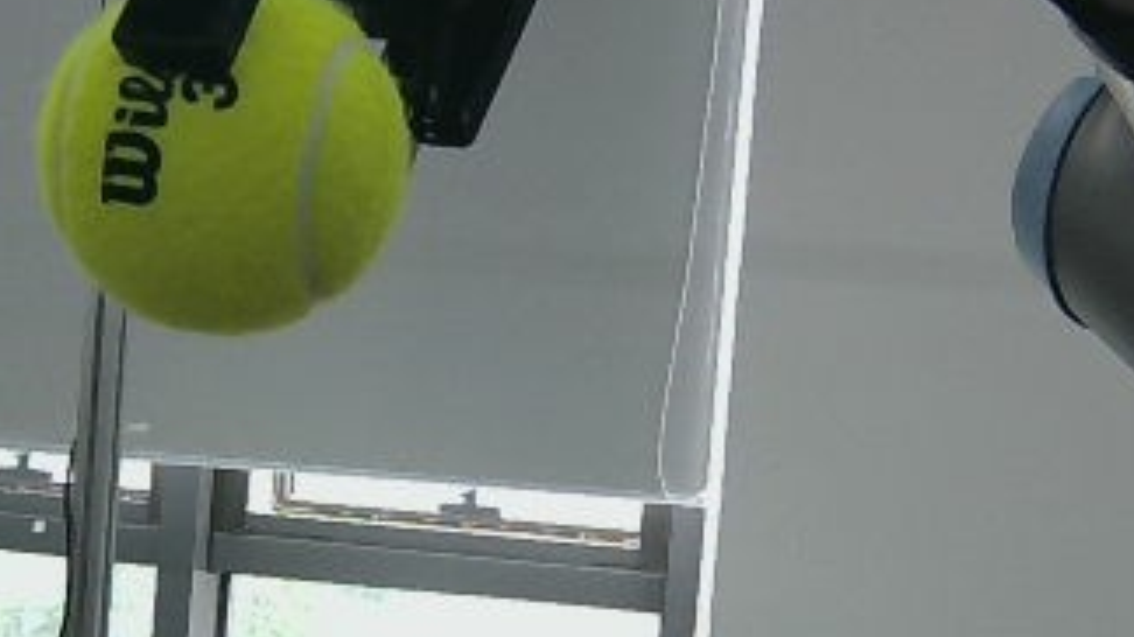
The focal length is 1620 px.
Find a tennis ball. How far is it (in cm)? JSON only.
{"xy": [222, 204], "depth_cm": 27.0}
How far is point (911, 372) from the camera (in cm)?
235.7
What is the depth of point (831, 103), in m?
2.36
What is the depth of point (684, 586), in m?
2.58
